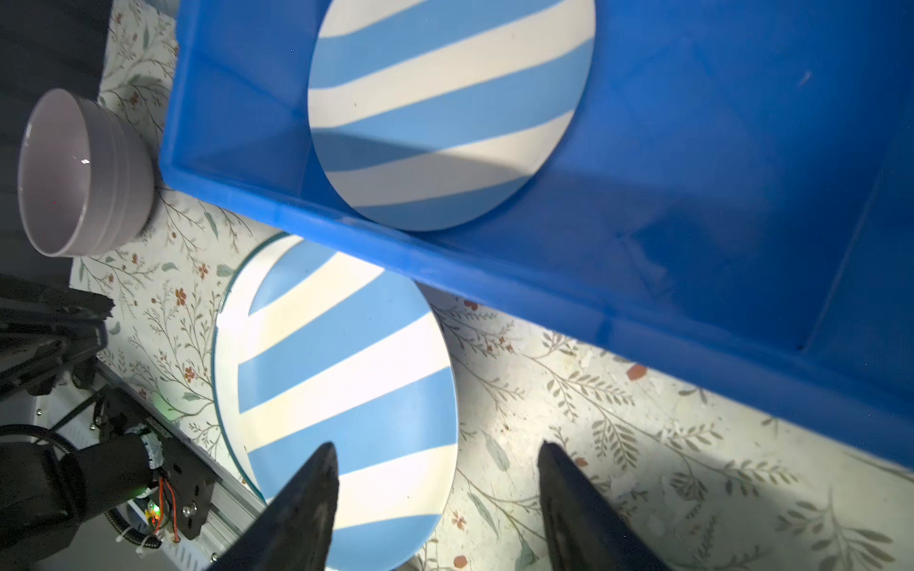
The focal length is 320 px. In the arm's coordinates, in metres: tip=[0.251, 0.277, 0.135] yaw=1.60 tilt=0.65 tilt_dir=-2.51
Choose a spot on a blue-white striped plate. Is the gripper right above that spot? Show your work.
Blue-white striped plate: at (445, 86)
Spot straight below the gripper: (513, 371)
Error right in the picture ≈ -0.036 m
Error up in the picture ≈ 0.176 m
Picture right, in the arm's axes = (cos(yaw), sin(yaw)) = (cos(1.60), sin(1.60)) = (-0.029, 1.000)
Picture up, in the arm's axes = (-sin(yaw), cos(yaw)) = (-1.000, -0.029)
Move = error right × picture right + error up × picture up = -0.036 × (-0.029, 1.000) + 0.176 × (-1.000, -0.029) = (-0.175, -0.041) m
New position = tip + move = (0.251, 0.277) + (-0.175, -0.041) = (0.076, 0.236) m
Length of the move = √((-0.175)² + (-0.041)²) = 0.180 m
Lined up (within 0.02 m)? 0.180 ≥ 0.02, so no
